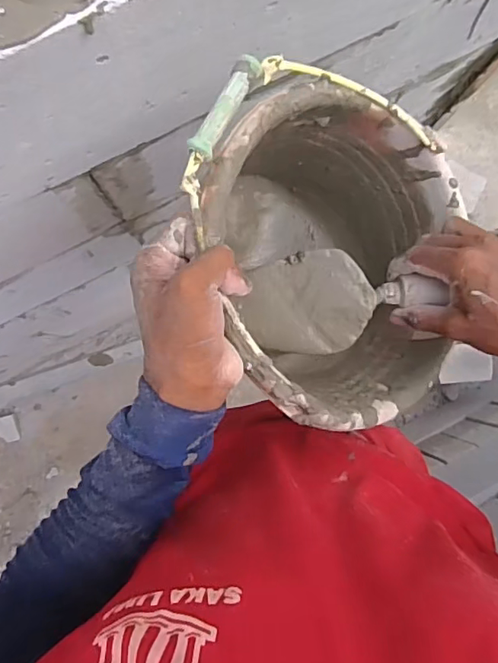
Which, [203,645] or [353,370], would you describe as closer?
[203,645]

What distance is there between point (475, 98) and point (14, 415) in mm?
1554

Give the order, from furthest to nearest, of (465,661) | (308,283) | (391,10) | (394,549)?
(391,10) → (308,283) → (394,549) → (465,661)

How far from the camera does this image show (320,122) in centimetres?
43.5

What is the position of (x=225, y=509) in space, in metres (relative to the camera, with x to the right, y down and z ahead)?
(-0.017, 0.129, 0.382)

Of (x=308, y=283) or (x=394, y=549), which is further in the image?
(x=308, y=283)

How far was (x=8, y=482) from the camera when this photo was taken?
145.2 cm

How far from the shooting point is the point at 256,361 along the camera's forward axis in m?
0.378

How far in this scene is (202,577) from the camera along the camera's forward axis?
0.286 m

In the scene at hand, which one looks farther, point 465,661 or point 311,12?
point 311,12

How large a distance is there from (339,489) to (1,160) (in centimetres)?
37.4

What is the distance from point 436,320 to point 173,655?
12.27 inches

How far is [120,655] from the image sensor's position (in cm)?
24.6

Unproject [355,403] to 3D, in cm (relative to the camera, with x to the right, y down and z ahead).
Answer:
(9.3, 6.3, 46.3)

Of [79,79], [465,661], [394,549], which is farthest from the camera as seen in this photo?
[79,79]

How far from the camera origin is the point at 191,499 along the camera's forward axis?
17.15 inches

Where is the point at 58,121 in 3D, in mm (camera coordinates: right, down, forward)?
(-149, -164, 414)

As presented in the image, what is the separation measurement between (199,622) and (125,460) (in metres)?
0.122

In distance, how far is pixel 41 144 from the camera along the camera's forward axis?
434mm

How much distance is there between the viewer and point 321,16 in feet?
1.500

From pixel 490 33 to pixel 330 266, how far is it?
50.7cm

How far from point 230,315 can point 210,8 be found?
0.717ft

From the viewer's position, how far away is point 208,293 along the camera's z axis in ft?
1.054
